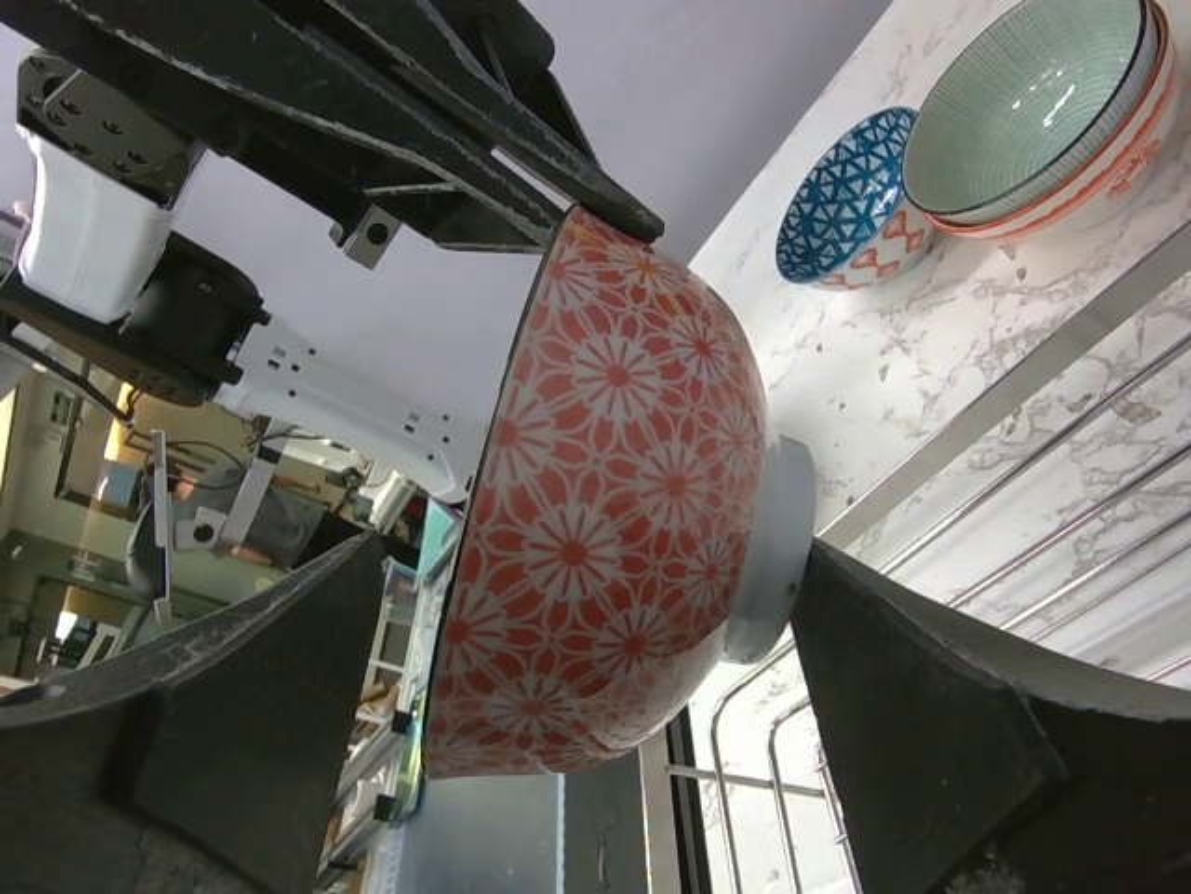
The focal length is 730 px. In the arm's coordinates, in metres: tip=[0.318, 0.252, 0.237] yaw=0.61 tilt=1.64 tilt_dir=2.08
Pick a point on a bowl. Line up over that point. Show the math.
Bowl: at (849, 231)
Where the gripper would land: (1155, 797)
Gap right in the picture: about 0.012 m (measured parallel to the ground, though from here the point appears left of the landing spot)
Gap up in the picture: about 0.360 m
Picture right, in the arm's axes = (cos(yaw), sin(yaw)) = (cos(0.61), sin(0.61)) = (0.820, 0.573)
Picture up, in the arm's axes = (-sin(yaw), cos(yaw)) = (-0.573, 0.820)
Move = gap right * picture right + gap up * picture up = 0.012 * (0.820, 0.573) + 0.360 * (-0.573, 0.820) = (-0.196, 0.302) m
Target = tip + move = (0.318, 0.252) + (-0.196, 0.302) = (0.122, 0.554) m
Length of the move = sqrt((-0.196)^2 + 0.302^2) = 0.360 m
Lined up already (within 0.02 m)? 0.360 >= 0.02, so no
